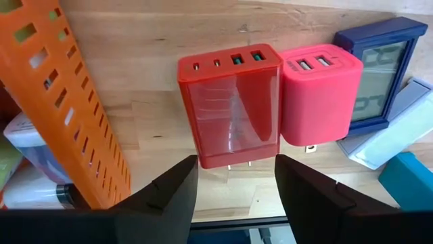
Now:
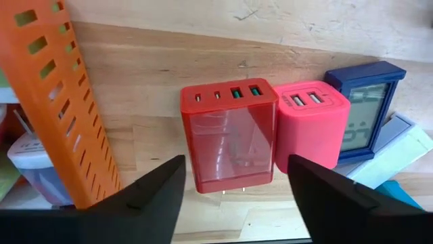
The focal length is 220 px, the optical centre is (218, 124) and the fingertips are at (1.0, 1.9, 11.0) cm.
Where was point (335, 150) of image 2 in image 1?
[346, 117]
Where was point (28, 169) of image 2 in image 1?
[25, 147]
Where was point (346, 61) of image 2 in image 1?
[358, 19]
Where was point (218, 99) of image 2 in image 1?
[218, 67]
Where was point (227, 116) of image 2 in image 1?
[228, 84]
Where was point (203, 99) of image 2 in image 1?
[202, 68]
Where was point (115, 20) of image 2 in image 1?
out of view
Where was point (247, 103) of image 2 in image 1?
[249, 69]
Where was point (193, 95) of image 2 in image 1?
[191, 65]
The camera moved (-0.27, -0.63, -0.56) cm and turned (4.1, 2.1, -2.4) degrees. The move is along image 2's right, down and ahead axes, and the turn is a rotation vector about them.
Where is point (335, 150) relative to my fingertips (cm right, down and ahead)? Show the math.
Match in image 1: (346, 117)
Lens distortion: small
With the camera's turn undone = (346, 117) rotated by (-4.1, -2.1, 2.4) degrees = (335, 138)
Disparity in y = 138 - 150 = -12 px
Pixels from centre = 138 - 124 = 14 px
Depth = (focal length * move down - pixels from centre * move ahead) / disparity = (220 * (-0.63) - 14 * (-0.56)) / (-12) = (-138.6 - (-7.84)) / (-12) = -130.76 / (-12) = 10.9 cm
Right of the camera = (x - centre x) * depth / focal length = (335 - 218) * 10.9 / 220 = 5.8 cm
Down from the camera = (y - centre y) * depth / focal length = (150 - 124) * 10.9 / 220 = 1.3 cm
From the fingertips = (right, down, depth) - fingertips = (5.8, 1.3, 10.9) - (1.0, 1.9, 11.0) = (4.8, -0.6, -0.1) cm
Is that point where the fingertips would close? maybe
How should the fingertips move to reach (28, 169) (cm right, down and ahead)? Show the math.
Match in image 1: (25, 147)
Lens distortion: small
With the camera's turn undone = (25, 147) rotated by (-4.1, -2.1, 2.4) degrees = (7, 155)
Disparity in x = 7 - 28 = -21 px
Pixels from centre = 7 - 218 = -211 px
Depth = (focal length * move right - pixels from centre * move ahead) / disparity = (220 * (-0.27) - (-211) * (-0.56)) / (-21) = (-59.4 - 118.16) / (-21) = -177.56 / (-21) = 8.5 cm
Right of the camera = (x - centre x) * depth / focal length = (28 - 218) * 8.5 / 220 = -7.3 cm
Down from the camera = (y - centre y) * depth / focal length = (169 - 124) * 8.5 / 220 = 1.7 cm
From the fingertips = (right, down, depth) - fingertips = (-7.3, 1.7, 8.5) - (1.0, 1.9, 11.0) = (-8.3, -0.2, -2.5) cm
Is that point where the fingertips would close? no
